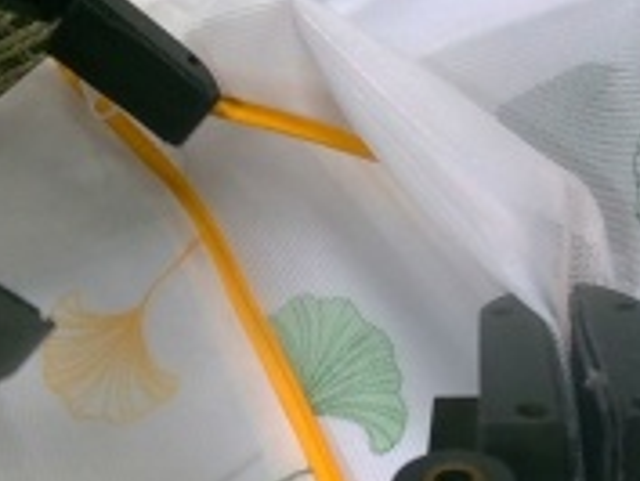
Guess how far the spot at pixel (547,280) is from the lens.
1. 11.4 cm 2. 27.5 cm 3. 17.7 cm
1

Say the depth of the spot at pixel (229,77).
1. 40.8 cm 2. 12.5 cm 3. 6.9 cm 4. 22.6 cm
4

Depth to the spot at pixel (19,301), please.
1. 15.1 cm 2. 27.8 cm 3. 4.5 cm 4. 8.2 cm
1

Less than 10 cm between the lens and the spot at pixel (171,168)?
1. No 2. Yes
1

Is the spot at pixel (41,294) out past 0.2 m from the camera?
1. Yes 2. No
1

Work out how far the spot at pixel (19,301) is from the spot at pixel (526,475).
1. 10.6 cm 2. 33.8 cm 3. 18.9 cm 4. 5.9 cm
1

